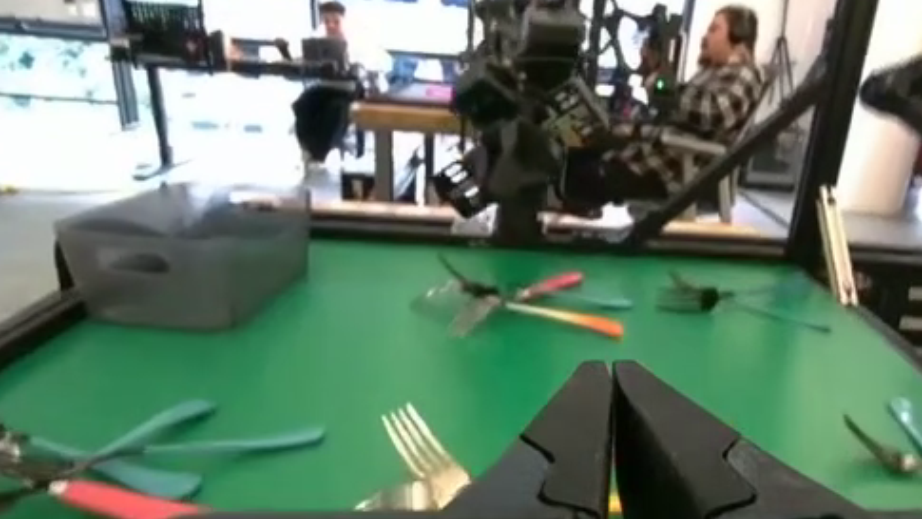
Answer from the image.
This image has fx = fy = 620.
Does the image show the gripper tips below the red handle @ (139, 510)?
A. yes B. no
B
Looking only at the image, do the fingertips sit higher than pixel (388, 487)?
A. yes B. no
A
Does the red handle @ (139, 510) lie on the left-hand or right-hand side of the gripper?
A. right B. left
B
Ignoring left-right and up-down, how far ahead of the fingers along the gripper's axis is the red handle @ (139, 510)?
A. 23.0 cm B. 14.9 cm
B
